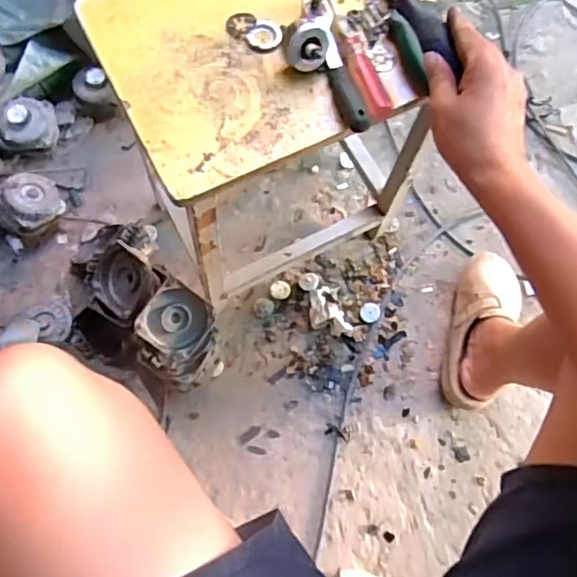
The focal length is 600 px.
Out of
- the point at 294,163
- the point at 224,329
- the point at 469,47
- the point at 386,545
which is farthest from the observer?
the point at 294,163

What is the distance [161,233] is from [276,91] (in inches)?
18.40

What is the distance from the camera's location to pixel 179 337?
2.544 ft

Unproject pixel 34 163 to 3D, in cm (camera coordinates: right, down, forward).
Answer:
(-41.9, -20.6, 99.5)

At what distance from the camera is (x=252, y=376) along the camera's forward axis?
89.5 centimetres

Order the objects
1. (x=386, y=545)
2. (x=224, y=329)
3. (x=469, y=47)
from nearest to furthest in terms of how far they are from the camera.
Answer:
(x=469, y=47) < (x=386, y=545) < (x=224, y=329)

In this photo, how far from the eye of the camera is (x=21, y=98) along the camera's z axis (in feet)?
3.119

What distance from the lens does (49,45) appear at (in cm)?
94.8

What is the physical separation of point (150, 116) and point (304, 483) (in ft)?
1.821

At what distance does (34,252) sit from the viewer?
0.946m

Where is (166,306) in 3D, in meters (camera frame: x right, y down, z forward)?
(-0.155, 0.022, 0.770)

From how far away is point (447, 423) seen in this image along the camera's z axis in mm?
883

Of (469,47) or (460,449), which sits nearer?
(469,47)

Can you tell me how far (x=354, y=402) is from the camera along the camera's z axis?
2.900ft

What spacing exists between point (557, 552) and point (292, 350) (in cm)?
52.5

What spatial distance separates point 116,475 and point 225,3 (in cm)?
43.0

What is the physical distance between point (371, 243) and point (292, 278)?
14.8 centimetres

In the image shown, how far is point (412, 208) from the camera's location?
3.220ft

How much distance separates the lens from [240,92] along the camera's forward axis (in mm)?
541

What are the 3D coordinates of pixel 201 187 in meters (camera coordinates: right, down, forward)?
(-0.075, -0.087, 0.511)

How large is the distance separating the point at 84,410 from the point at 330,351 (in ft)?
1.719

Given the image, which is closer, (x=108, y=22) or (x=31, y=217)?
(x=108, y=22)

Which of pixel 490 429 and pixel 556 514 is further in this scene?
pixel 490 429
